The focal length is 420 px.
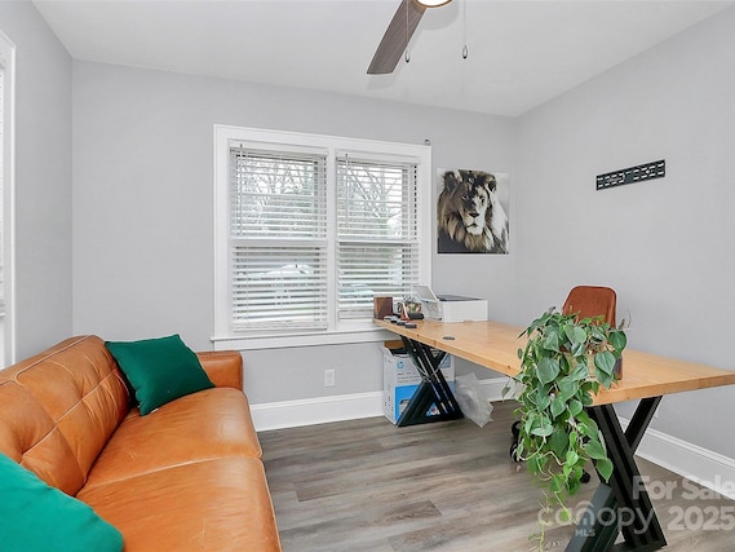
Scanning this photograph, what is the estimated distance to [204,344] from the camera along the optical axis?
9.72ft

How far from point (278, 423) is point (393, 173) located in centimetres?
218

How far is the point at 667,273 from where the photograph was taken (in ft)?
8.61

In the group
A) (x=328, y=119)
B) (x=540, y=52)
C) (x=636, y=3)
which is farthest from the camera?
(x=328, y=119)

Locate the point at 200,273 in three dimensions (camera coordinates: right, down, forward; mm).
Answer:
(-1195, -18, 2951)

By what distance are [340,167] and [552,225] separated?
1.81m

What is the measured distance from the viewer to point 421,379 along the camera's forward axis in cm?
327

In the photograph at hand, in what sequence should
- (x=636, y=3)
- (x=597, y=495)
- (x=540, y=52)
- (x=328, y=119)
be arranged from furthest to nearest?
(x=328, y=119) → (x=540, y=52) → (x=636, y=3) → (x=597, y=495)

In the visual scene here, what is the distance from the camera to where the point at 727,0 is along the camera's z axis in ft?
7.41

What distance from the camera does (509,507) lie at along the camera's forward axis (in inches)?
83.0

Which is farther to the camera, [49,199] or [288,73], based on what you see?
[288,73]

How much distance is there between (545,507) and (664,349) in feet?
4.29

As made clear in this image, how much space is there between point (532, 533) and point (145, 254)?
278 centimetres

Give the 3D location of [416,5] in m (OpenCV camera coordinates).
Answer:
(0.19, -1.03, 1.61)

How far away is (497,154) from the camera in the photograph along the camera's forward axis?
151 inches

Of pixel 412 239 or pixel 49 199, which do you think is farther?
pixel 412 239

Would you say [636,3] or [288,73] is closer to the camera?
[636,3]

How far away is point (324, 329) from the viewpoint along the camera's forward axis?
326 centimetres

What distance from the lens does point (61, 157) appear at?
2479 millimetres

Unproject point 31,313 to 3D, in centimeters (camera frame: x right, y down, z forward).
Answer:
(-174, 19, 210)

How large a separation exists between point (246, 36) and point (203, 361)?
200cm

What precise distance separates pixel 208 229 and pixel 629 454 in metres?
2.72

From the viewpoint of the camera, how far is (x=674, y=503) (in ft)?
7.18
